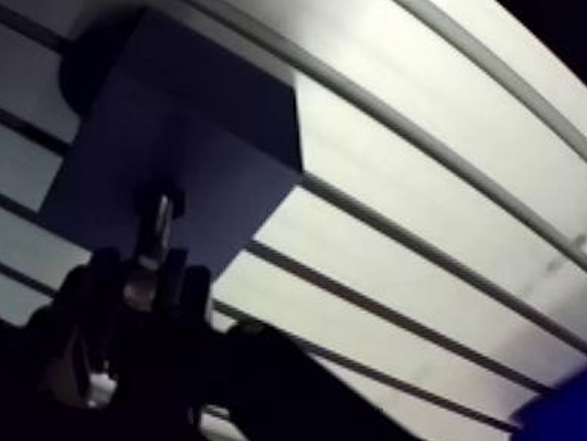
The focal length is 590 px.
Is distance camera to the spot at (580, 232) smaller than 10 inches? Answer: no
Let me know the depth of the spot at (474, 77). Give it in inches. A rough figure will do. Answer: about 10 inches
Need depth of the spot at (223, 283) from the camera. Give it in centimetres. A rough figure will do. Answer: about 33 centimetres
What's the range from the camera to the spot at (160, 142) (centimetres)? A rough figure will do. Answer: about 19 centimetres
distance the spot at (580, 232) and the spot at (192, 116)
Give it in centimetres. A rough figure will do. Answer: about 24 centimetres
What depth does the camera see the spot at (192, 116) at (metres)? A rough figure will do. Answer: about 0.19 metres
